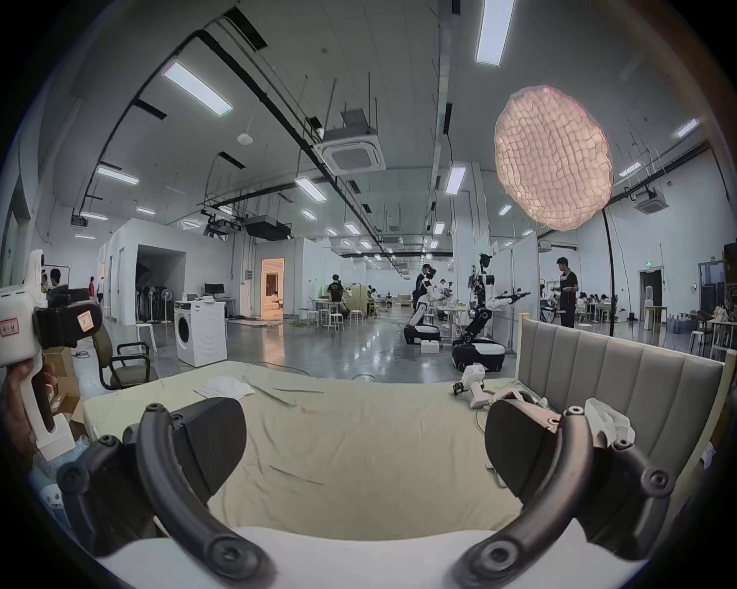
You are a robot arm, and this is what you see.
How far into the scene is the surface at (298, 137), counting from the camera?
a: 796 centimetres
b: 181 centimetres
c: 296 centimetres
d: 486 centimetres
c
Which sits in front relative to the camera, the surface at (451, 420) or the surface at (531, 205)?
a: the surface at (531, 205)
b: the surface at (451, 420)
b
How far is the surface at (373, 389) from where the picture was taken?
a: 365 centimetres
b: 162 centimetres
c: 243 centimetres
d: 108 centimetres
d
Is the surface at (382, 272) or is the surface at (483, 323) the farther one from the camera?
a: the surface at (382, 272)
b: the surface at (483, 323)
a
How far does the surface at (302, 335) lie from the point of view of this shot?
a: 1025 centimetres
b: 501 centimetres
b
Not the pixel distance, the real one: how far is the surface at (302, 335) from the surface at (298, 137)?
a: 420 centimetres
b: 196 centimetres
a
